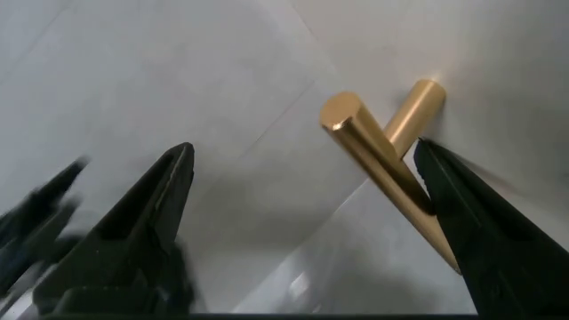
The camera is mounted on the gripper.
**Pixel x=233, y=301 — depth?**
37.1 inches

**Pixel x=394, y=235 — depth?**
29.4 inches

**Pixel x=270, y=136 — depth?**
25.6 inches

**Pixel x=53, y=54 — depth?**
16.9 inches

